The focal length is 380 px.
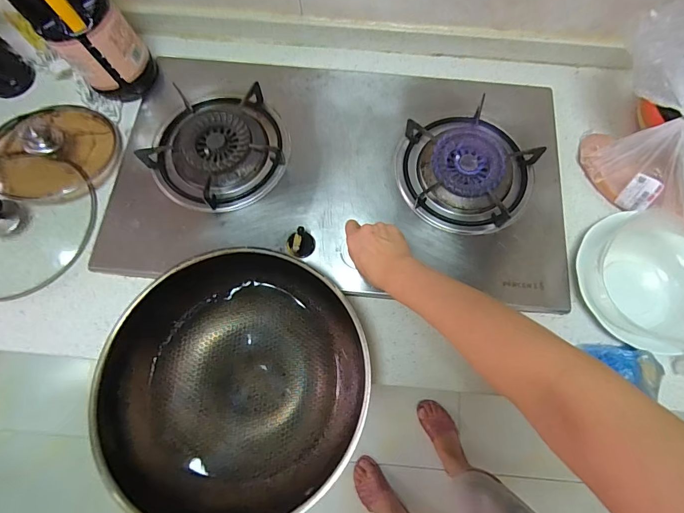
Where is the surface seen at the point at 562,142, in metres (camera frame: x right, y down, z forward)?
(0.370, -0.191, 0.602)

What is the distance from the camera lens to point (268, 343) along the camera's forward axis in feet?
1.757

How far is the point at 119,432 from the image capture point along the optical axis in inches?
18.13

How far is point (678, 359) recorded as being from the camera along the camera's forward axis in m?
0.500

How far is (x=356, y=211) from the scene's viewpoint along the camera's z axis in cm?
58.6

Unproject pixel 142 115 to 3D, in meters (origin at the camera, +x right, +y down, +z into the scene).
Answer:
(-0.360, -0.258, 0.699)

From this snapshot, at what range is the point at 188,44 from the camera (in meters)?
0.697

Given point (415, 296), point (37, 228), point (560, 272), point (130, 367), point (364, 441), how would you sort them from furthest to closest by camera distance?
point (364, 441) → point (37, 228) → point (560, 272) → point (130, 367) → point (415, 296)

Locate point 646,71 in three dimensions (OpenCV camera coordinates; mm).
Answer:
(375, -228, 434)

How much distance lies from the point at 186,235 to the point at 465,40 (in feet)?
1.848

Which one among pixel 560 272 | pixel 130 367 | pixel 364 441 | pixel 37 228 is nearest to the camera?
pixel 130 367

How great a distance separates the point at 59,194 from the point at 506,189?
2.339 feet

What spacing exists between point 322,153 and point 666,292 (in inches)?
21.94

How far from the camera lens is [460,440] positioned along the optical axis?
3.769 ft

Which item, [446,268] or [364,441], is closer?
[446,268]

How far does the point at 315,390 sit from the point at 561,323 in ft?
1.192

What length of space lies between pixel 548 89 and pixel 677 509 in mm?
640

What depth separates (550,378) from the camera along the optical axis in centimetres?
26.4

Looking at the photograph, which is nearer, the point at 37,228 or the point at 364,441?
the point at 37,228

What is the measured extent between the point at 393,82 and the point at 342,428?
1.804ft

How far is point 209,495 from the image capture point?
453 millimetres

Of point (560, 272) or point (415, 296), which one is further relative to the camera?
point (560, 272)

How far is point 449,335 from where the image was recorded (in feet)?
1.191
